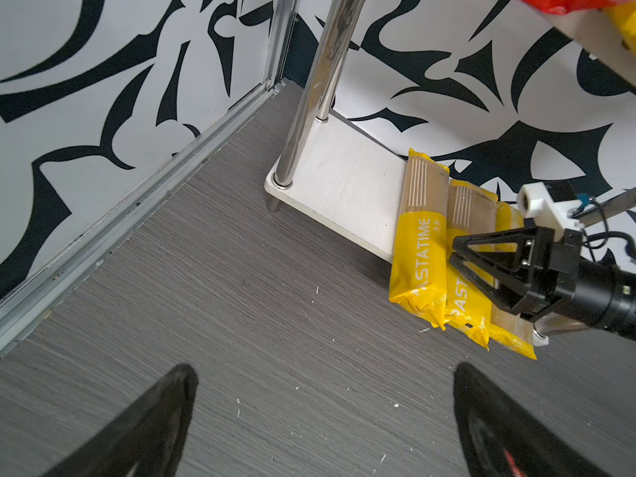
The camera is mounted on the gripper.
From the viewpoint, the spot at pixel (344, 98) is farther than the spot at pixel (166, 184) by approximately 19.5 cm.
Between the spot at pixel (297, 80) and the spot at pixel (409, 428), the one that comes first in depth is the spot at pixel (409, 428).
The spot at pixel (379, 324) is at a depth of 40.4 cm.
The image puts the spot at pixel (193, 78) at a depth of 40.2 cm.
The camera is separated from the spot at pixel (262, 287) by 36.6 cm.
